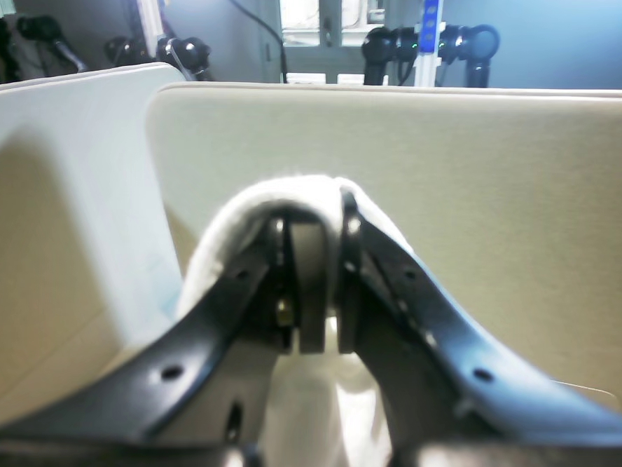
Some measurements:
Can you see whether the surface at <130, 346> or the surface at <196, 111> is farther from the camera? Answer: the surface at <130, 346>
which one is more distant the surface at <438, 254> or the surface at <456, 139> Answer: the surface at <438, 254>
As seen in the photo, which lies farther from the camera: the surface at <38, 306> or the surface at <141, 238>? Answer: the surface at <141, 238>
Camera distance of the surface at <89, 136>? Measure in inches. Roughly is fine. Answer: 22 in
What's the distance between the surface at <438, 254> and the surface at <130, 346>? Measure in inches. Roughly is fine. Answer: 22 in
